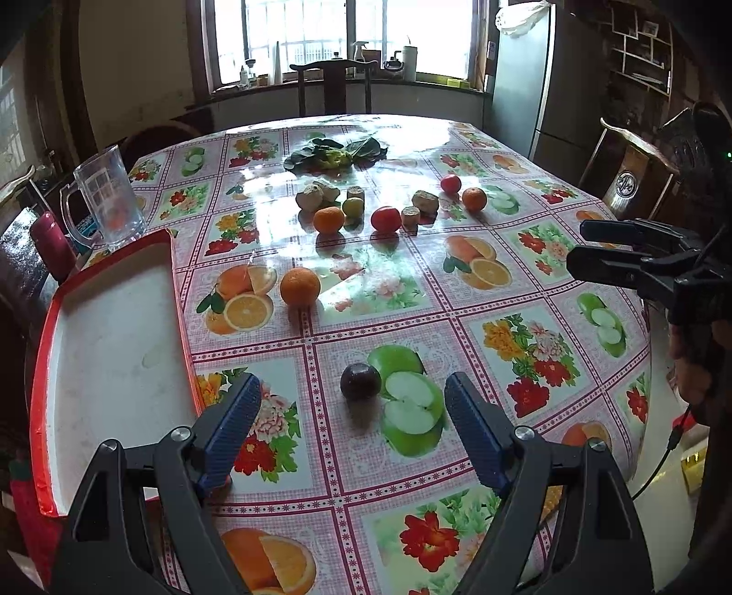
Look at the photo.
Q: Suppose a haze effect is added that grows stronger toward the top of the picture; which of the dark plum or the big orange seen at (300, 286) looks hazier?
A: the big orange
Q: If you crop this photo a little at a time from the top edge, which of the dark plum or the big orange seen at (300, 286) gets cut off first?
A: the big orange
